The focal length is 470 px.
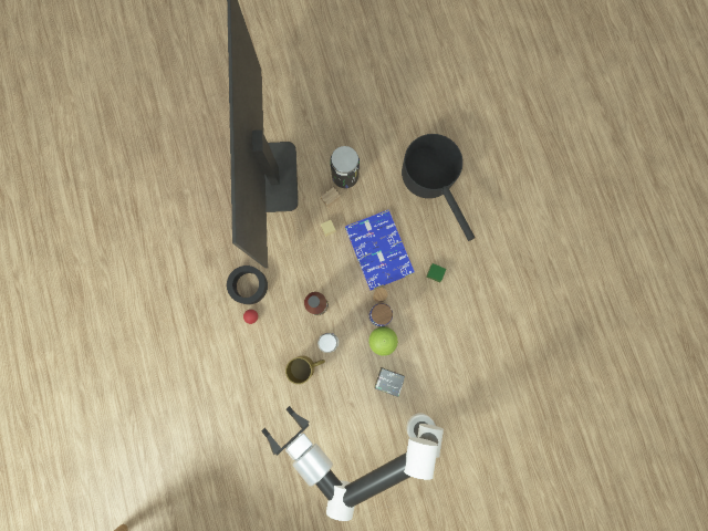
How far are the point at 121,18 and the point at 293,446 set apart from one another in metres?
1.43

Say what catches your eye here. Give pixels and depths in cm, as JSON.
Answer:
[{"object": "pot", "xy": [435, 172], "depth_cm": 145.2}, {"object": "box", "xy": [389, 382], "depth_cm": 131.9}, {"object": "jar", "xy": [344, 166], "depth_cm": 130.6}, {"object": "monitor", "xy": [253, 148], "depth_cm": 117.1}]

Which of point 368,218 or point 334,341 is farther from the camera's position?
point 368,218

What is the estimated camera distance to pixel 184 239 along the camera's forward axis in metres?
1.42

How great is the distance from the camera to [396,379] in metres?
1.32

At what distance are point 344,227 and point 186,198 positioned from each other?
1.608ft

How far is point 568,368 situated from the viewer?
1374 millimetres

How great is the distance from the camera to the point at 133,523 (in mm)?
1309

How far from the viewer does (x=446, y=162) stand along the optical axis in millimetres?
1457

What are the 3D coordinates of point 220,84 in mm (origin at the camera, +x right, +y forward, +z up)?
(-421, 1494, 571)

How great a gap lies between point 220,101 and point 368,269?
2.321 feet

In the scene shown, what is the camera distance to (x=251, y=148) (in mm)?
1167

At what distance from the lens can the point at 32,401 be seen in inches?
53.33

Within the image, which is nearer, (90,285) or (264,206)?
(264,206)

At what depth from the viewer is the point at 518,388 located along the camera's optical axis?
53.74 inches

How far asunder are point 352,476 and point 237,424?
1.171 ft

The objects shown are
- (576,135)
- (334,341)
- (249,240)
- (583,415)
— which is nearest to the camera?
(249,240)

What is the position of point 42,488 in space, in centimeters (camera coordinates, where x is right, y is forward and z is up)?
(-86.9, 132.1, -62.2)
